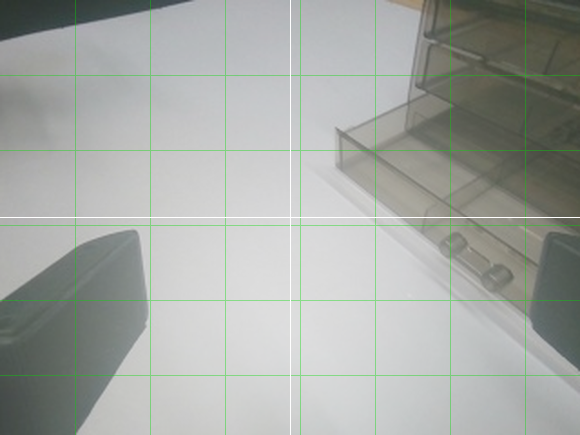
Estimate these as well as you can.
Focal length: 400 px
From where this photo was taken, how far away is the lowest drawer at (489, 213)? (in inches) 8.9 in
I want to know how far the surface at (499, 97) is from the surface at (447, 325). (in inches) 5.2 in
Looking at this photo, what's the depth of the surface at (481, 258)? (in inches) 7.2 in
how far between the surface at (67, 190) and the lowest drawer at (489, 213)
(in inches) 10.5 in
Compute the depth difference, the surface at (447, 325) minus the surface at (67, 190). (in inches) -3.4 in
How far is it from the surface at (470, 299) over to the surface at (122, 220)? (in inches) 7.9 in
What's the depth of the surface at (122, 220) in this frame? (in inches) 9.5 in
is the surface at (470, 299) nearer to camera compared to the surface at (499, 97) yes
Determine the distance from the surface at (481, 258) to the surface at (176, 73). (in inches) 13.1 in
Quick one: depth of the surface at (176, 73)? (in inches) 15.4 in
